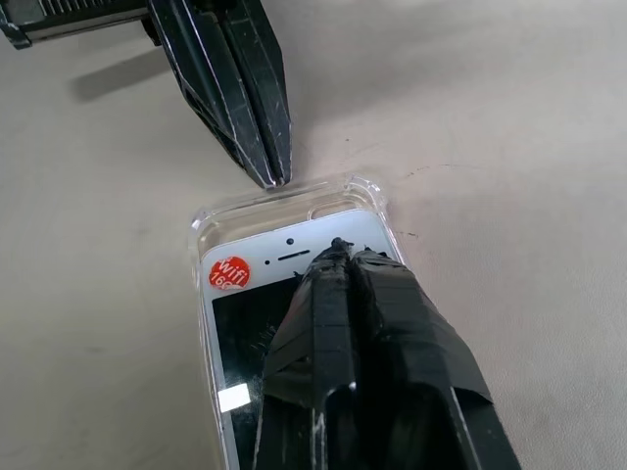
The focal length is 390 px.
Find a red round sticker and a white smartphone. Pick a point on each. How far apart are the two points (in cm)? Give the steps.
Red round sticker: pixel (229, 273), depth ≈ 10.0 cm
White smartphone: pixel (251, 283), depth ≈ 10.0 cm
Gap across the image ≈ 0.6 cm
Depth gap = 10.0 - 10.0 = 0.0 cm
Straight-line distance = √(gap across the image² + depth gap²) = √(0.6² + 0.0²) = 0.6 cm
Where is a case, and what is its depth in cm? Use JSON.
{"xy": [256, 214], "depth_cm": 11.6}
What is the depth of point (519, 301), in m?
0.10
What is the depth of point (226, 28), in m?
0.10
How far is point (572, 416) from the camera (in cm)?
9.2
